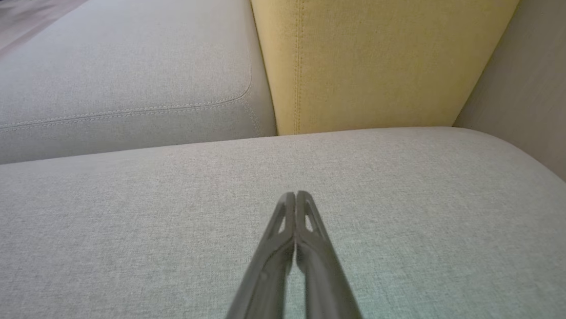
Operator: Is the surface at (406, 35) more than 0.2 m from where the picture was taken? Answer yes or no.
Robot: yes
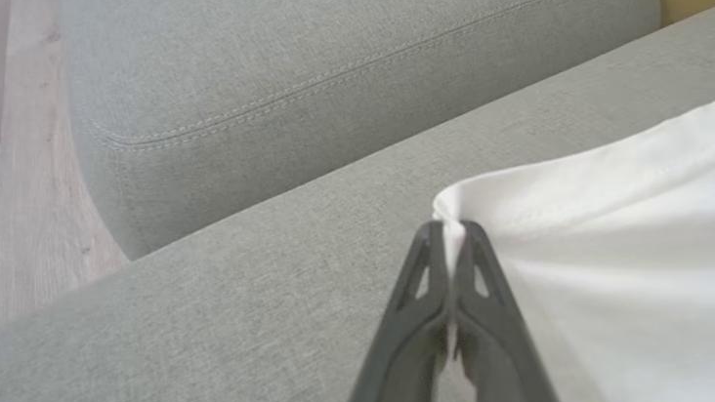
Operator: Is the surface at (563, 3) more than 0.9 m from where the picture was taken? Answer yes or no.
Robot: no
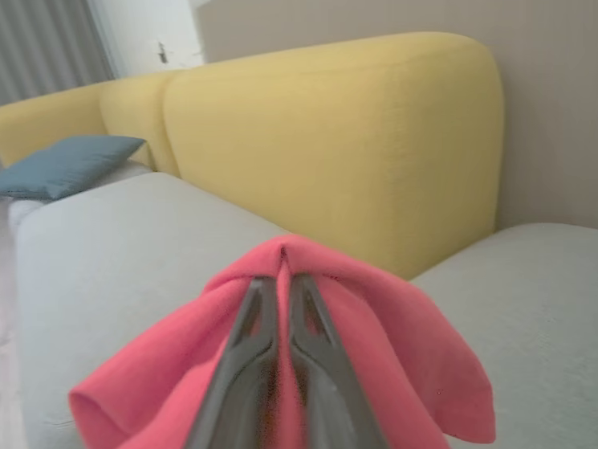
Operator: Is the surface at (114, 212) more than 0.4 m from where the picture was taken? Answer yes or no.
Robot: yes
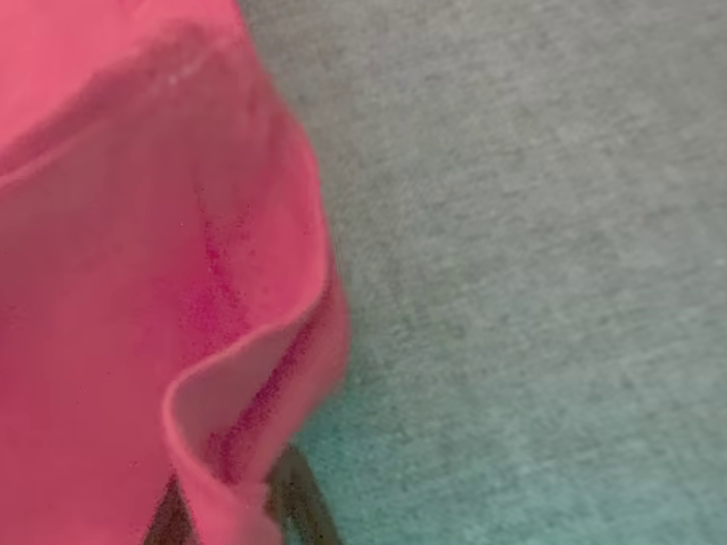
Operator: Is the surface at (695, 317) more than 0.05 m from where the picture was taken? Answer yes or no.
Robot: yes
